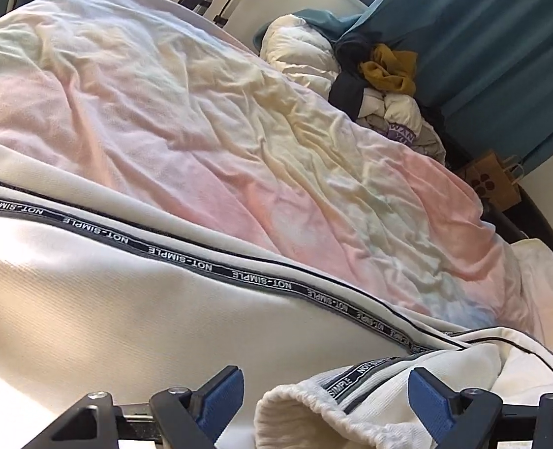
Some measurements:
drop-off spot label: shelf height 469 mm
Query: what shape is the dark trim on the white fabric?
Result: it's a long, narrow strip.
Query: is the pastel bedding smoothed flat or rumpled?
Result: it's rumpled, with lots of wrinkles across it.
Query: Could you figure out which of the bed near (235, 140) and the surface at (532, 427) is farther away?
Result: The bed near (235, 140).
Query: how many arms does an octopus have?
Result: an octopus has eight arms.
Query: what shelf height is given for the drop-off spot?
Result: the shelf height given is 469 mm.
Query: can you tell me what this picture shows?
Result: a white garment with dark lettered trim lies in front of the gripper on a bed with tie-dye style bedding, with a pile of clothes and a blue curtain behind.
